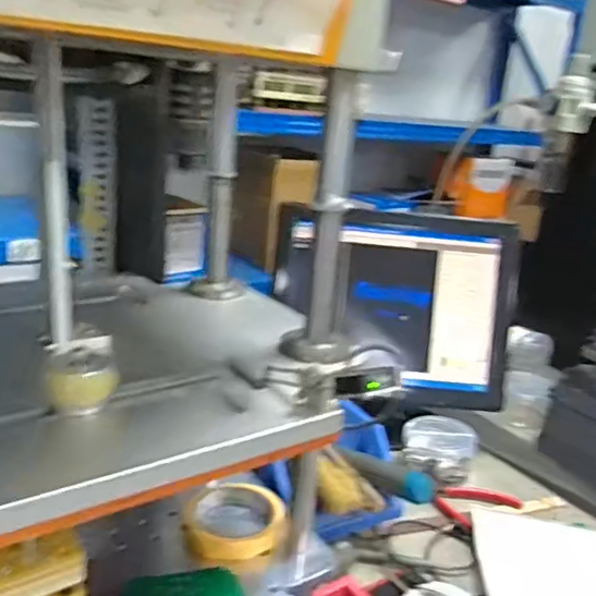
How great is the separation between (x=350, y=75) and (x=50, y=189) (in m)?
0.227

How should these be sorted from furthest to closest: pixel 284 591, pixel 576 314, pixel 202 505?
pixel 576 314, pixel 202 505, pixel 284 591

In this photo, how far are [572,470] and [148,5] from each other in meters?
0.852

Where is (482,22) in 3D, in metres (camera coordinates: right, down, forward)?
(0.715, -1.066, 2.478)

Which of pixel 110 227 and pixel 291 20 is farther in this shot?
pixel 110 227

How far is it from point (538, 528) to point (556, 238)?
0.775 m

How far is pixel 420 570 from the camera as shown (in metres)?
0.694

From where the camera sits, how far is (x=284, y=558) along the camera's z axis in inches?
22.83

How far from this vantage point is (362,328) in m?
0.924

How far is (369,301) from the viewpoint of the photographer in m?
0.923

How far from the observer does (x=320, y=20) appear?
1.137ft

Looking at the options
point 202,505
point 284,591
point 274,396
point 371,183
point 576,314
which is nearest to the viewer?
point 274,396

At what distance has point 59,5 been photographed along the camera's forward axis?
284 millimetres

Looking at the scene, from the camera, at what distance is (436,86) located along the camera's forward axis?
8.374 ft

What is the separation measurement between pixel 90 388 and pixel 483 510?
541 mm

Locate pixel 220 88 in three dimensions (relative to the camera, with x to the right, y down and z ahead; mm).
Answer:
(-72, -195, 608)

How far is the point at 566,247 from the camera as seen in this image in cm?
131.1

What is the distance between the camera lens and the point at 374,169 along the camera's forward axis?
2339 mm

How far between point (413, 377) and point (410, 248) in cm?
18.6

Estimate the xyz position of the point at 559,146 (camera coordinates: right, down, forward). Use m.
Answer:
(0.468, -0.270, 1.130)

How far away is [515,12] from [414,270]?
2095 millimetres

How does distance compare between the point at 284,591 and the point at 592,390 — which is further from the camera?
the point at 592,390
